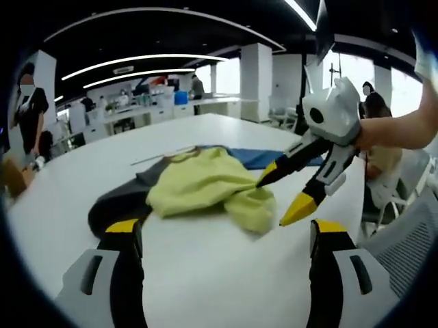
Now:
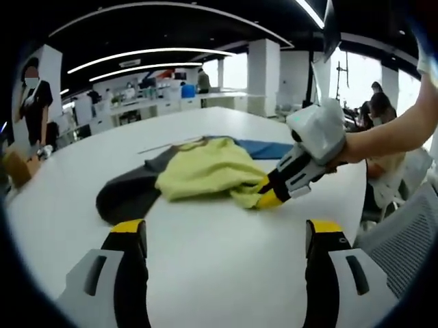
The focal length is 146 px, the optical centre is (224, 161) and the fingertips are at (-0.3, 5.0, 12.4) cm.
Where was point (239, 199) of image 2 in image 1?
[233, 214]
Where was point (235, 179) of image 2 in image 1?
[229, 192]
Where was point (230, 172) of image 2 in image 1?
[223, 186]
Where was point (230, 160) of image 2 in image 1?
[222, 173]
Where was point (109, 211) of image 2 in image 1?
[101, 228]
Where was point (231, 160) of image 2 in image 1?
[224, 172]
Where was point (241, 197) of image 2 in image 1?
[235, 212]
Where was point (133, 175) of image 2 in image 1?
[125, 189]
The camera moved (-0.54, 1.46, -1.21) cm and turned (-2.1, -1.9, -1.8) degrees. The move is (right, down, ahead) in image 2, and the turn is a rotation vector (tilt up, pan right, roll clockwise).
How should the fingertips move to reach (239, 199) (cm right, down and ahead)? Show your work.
Same point in image 1: (233, 214)
Lens distortion: small
Corrected for the turn = (233, 214) rotated by (2.1, 1.9, 1.8) degrees = (236, 208)
Shift in y = 208 - 199 = 9 px, too small to triangulate
Depth by eye ≈ 25.0 cm
Right of the camera ≈ 2.5 cm
Down from the camera ≈ 6.8 cm
Offset = (right, down, depth) - fingertips = (2.5, 6.8, 25.0) - (-0.3, 5.0, 12.4) = (2.8, 1.8, 12.6) cm
Between the fingers? no
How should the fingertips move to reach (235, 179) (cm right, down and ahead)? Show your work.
Same point in image 1: (229, 192)
Lens distortion: small
Corrected for the turn = (229, 192) rotated by (2.1, 1.9, 1.8) degrees = (233, 187)
Shift in y = 187 - 179 = 8 px, too small to triangulate
Depth by eye ≈ 25.9 cm
Right of the camera = (x - centre x) * depth / focal length = (235 - 224) * 25.9 / 146 = 2.0 cm
Down from the camera = (y - centre y) * depth / focal length = (179 - 161) * 25.9 / 146 = 3.2 cm
Offset = (right, down, depth) - fingertips = (2.0, 3.2, 25.9) - (-0.3, 5.0, 12.4) = (2.3, -1.8, 13.5) cm
Between the fingers? no
